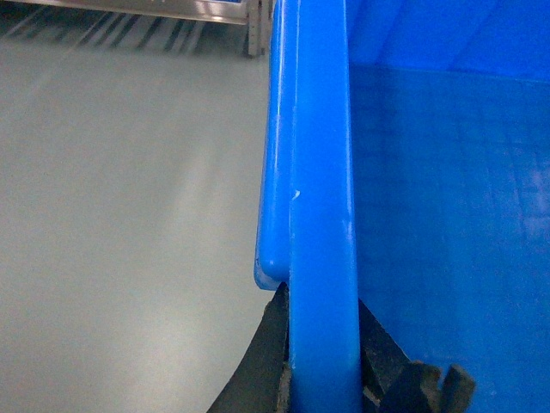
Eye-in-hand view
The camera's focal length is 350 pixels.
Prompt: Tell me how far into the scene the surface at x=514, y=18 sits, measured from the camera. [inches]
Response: ~9.4 in

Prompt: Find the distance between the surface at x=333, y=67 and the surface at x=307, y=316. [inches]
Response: ~2.4 in

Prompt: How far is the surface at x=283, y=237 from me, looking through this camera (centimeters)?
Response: ~7.9 cm

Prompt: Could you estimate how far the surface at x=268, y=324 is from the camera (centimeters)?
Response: ~7.7 cm

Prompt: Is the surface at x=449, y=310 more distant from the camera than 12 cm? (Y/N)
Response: Y

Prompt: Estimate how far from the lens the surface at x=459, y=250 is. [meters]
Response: ~0.250 m

